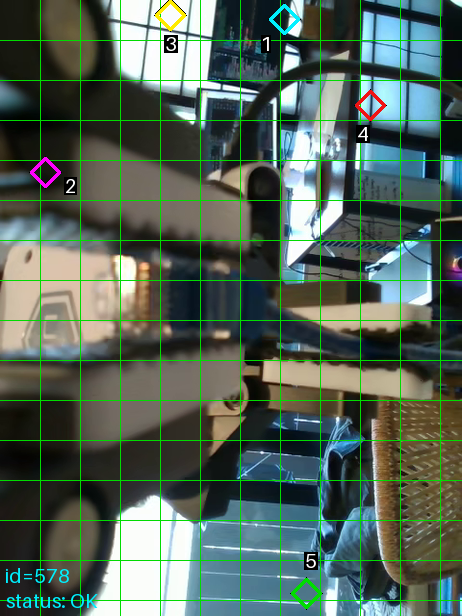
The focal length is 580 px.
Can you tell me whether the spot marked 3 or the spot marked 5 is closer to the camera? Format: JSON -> {"value": "spot marked 3"}
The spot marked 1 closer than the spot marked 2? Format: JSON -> {"value": false}
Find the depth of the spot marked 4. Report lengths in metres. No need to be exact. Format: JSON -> {"value_m": 2.5}
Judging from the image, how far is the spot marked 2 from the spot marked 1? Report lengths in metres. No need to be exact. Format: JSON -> {"value_m": 2.6}
